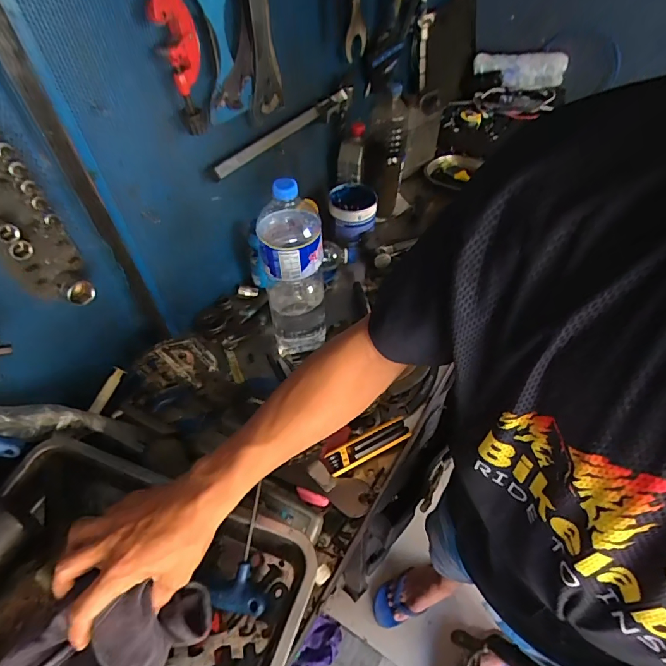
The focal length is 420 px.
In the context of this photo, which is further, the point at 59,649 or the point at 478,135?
the point at 478,135

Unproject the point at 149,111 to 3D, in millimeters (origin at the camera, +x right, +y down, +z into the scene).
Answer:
(-228, -275, 524)

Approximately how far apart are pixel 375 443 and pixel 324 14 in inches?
28.94

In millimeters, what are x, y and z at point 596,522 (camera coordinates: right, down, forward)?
(164, 118, 262)

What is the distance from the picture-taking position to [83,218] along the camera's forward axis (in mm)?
505

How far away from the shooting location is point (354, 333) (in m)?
0.44

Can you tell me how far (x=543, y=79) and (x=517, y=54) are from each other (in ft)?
0.34

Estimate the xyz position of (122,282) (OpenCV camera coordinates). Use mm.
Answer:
(-287, -70, 578)

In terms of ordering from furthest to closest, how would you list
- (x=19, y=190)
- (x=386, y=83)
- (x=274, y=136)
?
(x=386, y=83), (x=274, y=136), (x=19, y=190)

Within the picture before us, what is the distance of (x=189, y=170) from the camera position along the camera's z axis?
0.59 metres

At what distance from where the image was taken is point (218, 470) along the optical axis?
15.48 inches

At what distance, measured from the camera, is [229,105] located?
60.2cm

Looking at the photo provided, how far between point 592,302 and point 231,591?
0.43 m

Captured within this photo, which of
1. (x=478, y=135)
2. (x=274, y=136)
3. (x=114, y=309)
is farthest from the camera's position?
(x=478, y=135)

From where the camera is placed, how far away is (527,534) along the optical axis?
35.2cm

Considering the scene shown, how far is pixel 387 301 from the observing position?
0.39m

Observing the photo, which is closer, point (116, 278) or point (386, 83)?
point (116, 278)

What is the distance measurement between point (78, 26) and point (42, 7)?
0.04m

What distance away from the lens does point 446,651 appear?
112.3 centimetres

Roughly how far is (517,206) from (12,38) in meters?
0.46

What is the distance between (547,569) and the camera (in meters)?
0.34

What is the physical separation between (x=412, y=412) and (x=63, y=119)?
574 mm

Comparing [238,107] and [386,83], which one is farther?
[386,83]
